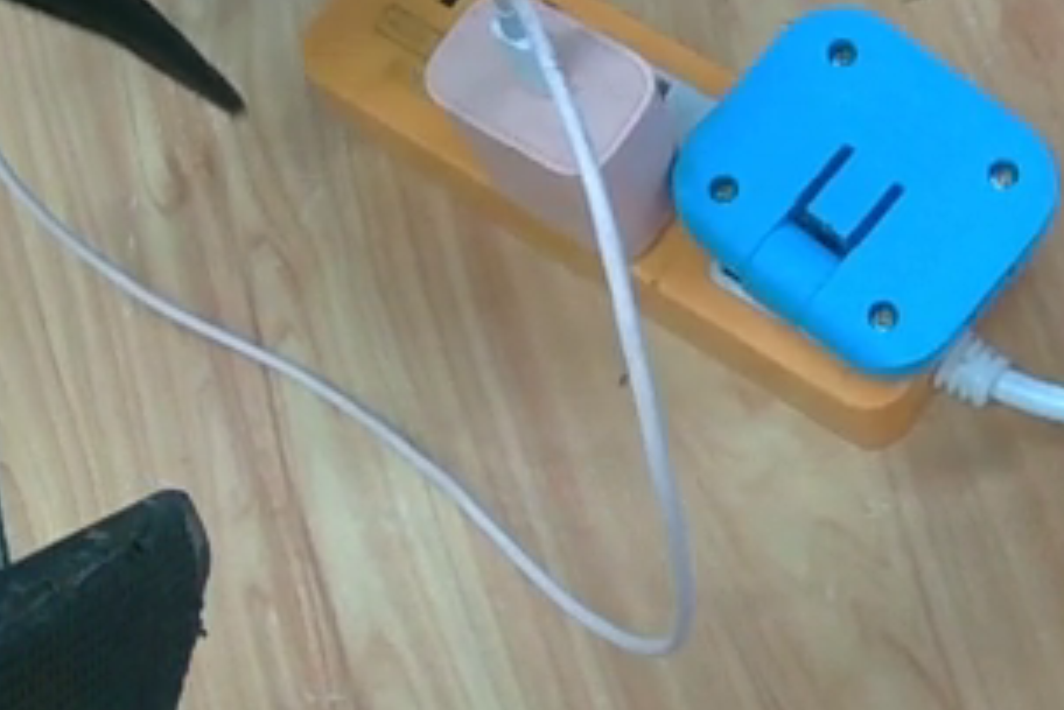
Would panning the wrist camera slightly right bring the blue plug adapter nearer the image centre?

yes

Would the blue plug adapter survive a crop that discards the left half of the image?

yes

